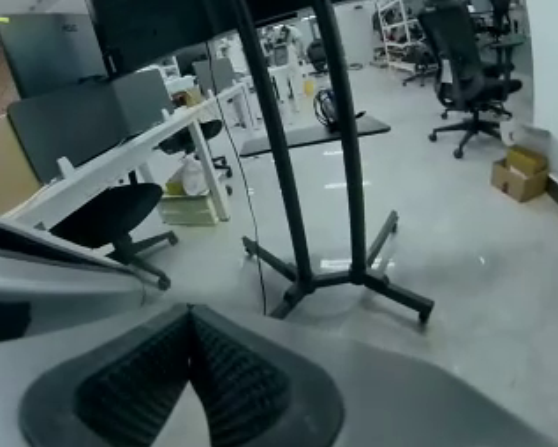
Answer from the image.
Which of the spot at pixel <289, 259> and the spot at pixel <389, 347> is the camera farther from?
the spot at pixel <289, 259>
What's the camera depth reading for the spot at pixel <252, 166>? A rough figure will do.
2.39 m
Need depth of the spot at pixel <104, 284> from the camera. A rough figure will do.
0.09 m
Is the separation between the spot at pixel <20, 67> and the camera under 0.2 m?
nope
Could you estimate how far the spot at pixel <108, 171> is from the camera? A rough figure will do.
0.73 m
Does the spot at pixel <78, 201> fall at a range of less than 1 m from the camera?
yep
